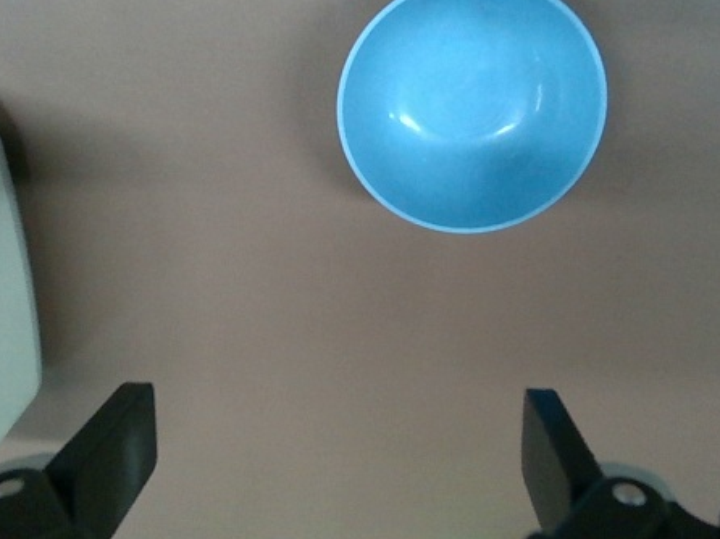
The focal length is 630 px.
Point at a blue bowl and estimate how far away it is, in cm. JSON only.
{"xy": [473, 89], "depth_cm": 36.1}
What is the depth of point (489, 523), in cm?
50.3
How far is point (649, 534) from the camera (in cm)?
9.5
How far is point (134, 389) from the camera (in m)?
0.144
